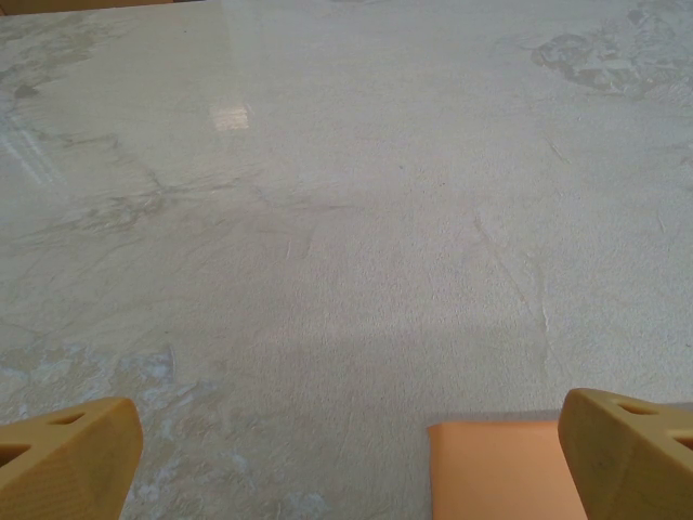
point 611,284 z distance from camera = 18.1cm
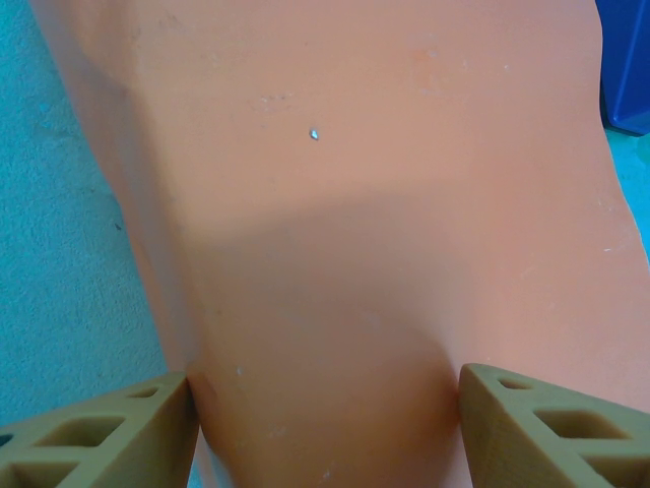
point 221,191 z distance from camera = 8.3cm
